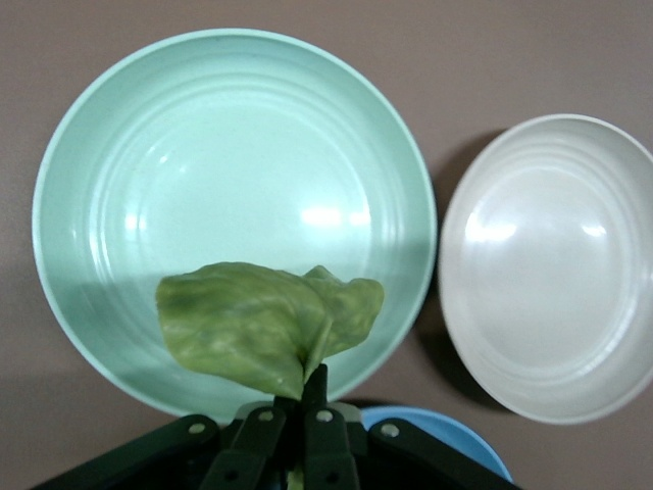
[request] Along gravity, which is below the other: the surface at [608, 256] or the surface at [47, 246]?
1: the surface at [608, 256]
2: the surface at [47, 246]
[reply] 1
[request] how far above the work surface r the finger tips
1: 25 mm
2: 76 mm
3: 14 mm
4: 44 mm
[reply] 2
